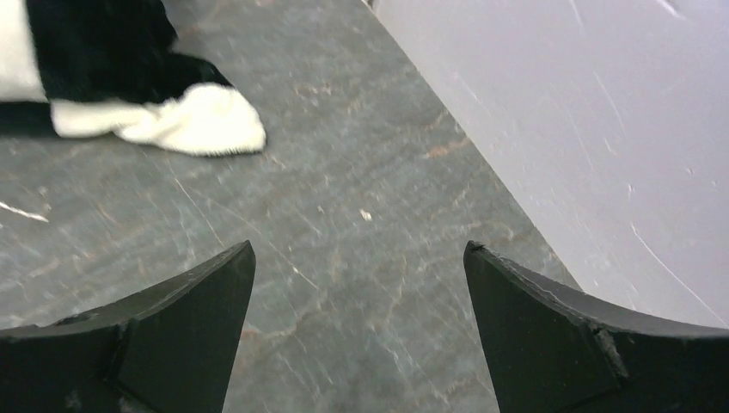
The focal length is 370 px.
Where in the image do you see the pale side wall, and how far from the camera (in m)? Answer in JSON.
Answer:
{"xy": [602, 112], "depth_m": 0.298}

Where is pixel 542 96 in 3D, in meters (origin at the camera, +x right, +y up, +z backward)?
(0.166, 0.103, -0.343)

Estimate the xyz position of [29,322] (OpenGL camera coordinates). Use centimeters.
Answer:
(-16.7, -5.7, -18.5)

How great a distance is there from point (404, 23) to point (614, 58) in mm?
290

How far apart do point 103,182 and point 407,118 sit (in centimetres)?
26.1

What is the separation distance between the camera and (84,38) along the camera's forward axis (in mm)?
207

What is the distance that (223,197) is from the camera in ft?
0.847

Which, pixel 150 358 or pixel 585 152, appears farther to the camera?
pixel 585 152

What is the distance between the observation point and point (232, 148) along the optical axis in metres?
0.274

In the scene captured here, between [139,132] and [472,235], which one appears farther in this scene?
[472,235]

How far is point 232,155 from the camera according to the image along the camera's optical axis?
282 mm

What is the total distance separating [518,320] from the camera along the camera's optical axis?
0.099 metres

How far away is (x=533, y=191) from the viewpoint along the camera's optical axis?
36.1 cm

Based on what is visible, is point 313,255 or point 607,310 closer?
point 607,310

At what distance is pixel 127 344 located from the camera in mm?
69

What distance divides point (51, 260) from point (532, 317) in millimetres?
243

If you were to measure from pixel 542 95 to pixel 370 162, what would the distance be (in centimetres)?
17.4

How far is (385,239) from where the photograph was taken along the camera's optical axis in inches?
10.76
